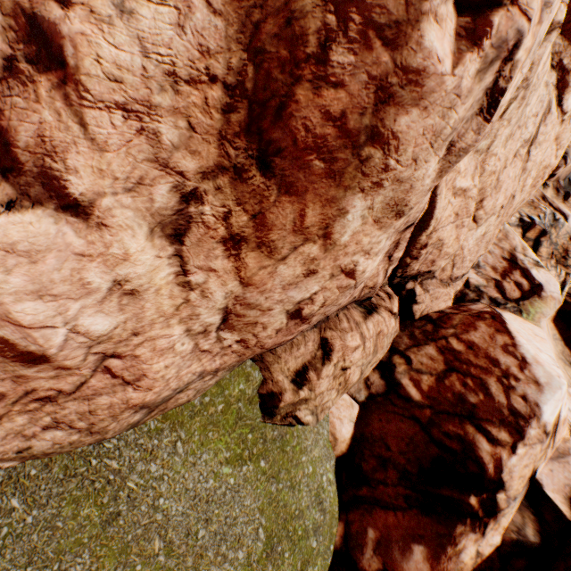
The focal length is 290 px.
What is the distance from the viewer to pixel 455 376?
16.0 feet

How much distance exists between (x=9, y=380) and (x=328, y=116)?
313cm

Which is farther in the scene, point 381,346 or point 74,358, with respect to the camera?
point 381,346

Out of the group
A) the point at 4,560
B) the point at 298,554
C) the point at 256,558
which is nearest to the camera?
the point at 4,560

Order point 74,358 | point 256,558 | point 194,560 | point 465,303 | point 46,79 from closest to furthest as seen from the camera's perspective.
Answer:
point 46,79, point 74,358, point 194,560, point 256,558, point 465,303

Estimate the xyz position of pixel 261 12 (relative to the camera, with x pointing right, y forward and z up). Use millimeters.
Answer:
(-136, 1637, 1568)

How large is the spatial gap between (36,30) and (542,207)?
41.2 feet

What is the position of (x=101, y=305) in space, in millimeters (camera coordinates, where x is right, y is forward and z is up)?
(-1369, 2121, -149)

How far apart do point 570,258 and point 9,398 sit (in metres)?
13.5

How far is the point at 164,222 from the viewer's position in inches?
80.0

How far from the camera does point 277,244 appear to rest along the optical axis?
93.6 inches

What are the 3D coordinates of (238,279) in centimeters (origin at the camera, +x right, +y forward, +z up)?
(-41, 249, 5)

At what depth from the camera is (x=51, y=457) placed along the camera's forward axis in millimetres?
2881

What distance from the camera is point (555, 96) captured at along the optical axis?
5793 mm

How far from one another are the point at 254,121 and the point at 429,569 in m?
5.83

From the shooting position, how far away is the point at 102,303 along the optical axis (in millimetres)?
2115

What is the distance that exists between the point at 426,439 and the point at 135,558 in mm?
4130

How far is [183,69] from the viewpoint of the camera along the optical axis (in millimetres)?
1667

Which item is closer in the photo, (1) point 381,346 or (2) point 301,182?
(2) point 301,182

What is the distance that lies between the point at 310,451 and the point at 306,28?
470 cm

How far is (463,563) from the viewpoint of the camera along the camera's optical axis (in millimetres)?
3998

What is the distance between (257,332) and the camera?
10.1ft

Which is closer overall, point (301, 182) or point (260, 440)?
point (301, 182)
